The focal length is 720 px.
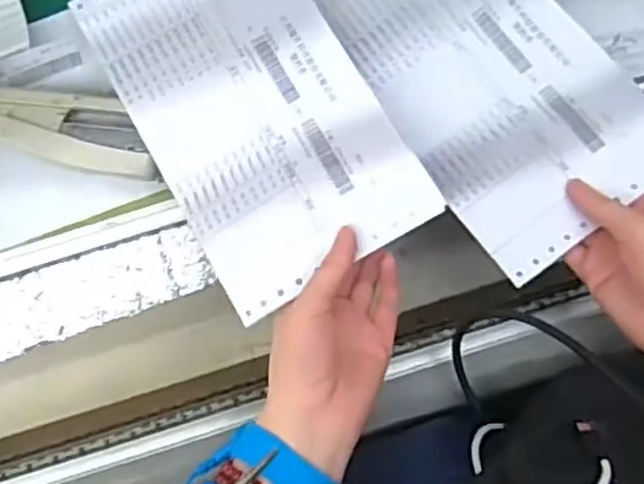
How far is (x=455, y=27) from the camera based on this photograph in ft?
1.582

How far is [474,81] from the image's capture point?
0.484 metres

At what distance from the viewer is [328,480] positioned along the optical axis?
386 mm

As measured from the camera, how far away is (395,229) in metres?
0.421

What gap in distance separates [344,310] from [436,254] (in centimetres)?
21.3

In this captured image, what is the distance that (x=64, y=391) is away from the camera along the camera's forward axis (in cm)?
60.9

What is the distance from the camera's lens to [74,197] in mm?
474

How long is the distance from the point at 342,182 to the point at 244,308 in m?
0.096

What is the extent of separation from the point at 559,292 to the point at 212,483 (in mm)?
291

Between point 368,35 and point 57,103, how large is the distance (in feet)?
0.694

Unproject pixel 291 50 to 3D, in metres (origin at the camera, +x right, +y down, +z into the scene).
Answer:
(-0.020, -0.122, 0.449)

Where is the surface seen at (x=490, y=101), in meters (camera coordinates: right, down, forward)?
(0.110, -0.094, 0.483)

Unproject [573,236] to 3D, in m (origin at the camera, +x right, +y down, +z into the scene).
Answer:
(0.157, -0.006, 0.475)

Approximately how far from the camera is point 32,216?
47.5 cm

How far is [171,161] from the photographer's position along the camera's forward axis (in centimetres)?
45.1

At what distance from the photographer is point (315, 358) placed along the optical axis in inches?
15.46
